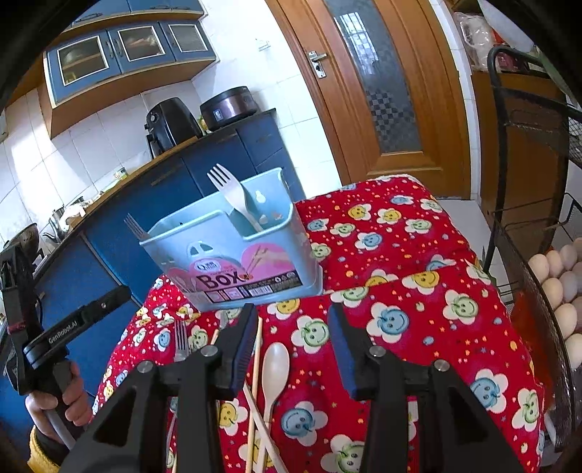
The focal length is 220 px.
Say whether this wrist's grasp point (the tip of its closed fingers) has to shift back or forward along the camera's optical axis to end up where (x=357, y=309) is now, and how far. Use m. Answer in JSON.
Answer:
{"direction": "forward", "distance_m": 0.073}

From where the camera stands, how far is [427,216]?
27.5 cm

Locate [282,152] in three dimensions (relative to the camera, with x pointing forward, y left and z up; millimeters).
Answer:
(1337, 59, 649)

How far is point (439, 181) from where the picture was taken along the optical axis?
1.099 m

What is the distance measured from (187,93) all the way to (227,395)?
5.917 ft

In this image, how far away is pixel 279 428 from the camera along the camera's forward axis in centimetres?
14.4

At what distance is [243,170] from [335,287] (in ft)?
3.088

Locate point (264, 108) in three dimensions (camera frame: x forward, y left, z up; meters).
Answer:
(1.229, 0.178, 0.940)

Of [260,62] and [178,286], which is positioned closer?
[178,286]

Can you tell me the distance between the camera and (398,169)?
118.6 centimetres

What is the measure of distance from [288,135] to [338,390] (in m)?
1.459

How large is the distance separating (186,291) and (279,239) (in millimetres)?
157

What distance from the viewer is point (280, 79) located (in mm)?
1052

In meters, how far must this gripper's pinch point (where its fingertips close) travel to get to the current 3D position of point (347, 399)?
0.093

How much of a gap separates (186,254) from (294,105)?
130.5 cm

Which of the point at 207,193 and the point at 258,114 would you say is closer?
the point at 207,193

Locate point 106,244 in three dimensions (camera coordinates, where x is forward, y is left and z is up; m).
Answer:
(0.496, 0.556, 0.026)

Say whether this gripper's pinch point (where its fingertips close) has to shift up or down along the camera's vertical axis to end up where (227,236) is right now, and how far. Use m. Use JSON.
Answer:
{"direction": "up", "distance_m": 0.052}

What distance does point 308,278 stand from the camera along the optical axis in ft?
0.799

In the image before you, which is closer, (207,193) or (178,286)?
(178,286)

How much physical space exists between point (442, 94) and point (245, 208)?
1.271 m

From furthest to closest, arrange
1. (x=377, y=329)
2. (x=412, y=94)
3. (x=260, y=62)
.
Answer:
(x=260, y=62) > (x=412, y=94) > (x=377, y=329)

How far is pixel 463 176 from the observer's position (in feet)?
3.251

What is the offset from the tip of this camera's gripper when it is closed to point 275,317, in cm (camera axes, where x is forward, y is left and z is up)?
(10.9, 2.0, -3.5)

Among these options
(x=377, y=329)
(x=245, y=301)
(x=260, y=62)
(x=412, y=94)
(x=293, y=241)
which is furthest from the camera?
(x=260, y=62)

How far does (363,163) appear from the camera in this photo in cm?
126.1

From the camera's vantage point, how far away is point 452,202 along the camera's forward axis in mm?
1110
